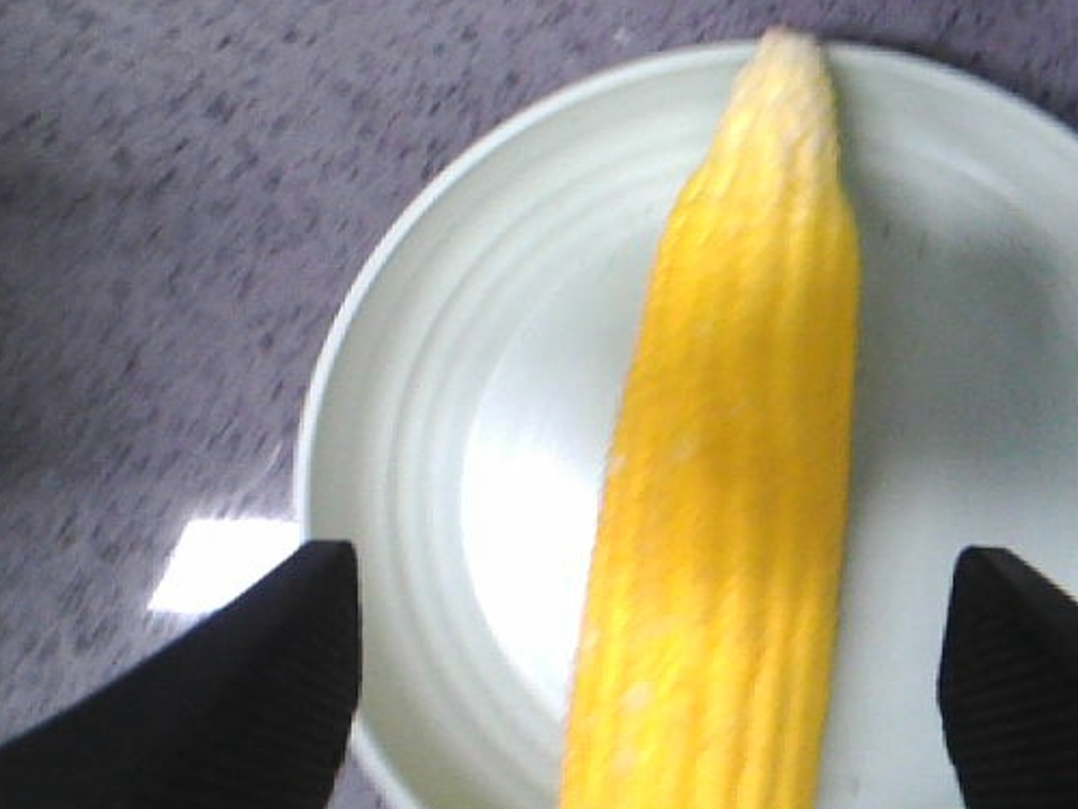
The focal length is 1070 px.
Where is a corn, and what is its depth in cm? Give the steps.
Position in the image: (712, 598)
Opposite edges: (608, 458), (845, 488)
Apparent size = sqrt((845 - 608)^2 + (488 - 458)^2) = 239 px
Physical size: about 4.6 cm
Distance from the camera = focal length * physical size / apparent size = 1070 * 4.6 / 239 = 20.6 cm
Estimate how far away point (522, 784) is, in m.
0.237
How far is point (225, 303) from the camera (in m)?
0.254
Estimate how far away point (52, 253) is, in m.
0.255
